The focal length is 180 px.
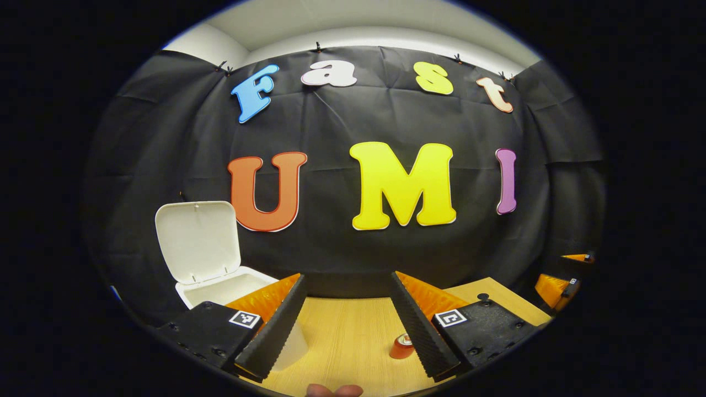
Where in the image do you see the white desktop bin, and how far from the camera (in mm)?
[231,290], 296 mm

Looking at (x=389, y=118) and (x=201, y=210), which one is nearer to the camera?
(x=201, y=210)

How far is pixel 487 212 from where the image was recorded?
48.8 cm

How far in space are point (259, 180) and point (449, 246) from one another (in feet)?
2.275

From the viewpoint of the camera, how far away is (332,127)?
0.539 m

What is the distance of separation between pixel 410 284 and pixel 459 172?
0.544 metres

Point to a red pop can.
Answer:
(401, 346)

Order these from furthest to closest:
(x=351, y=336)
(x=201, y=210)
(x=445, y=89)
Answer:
(x=445, y=89) → (x=351, y=336) → (x=201, y=210)

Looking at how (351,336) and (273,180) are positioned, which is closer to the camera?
(351,336)

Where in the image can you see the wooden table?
(331, 358)

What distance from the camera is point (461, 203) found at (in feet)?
1.643

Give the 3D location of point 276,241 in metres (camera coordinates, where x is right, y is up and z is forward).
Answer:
(-0.251, -0.145, 0.537)

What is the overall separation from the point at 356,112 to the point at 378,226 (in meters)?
0.439

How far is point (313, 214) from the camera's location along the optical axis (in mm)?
535

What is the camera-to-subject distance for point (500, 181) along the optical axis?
0.476 meters

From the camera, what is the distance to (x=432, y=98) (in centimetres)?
52.9

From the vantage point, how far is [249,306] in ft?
0.251

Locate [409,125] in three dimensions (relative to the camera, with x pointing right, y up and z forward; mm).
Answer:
(194, 298, 523)

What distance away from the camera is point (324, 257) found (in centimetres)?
53.4

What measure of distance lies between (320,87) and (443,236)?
0.757 m
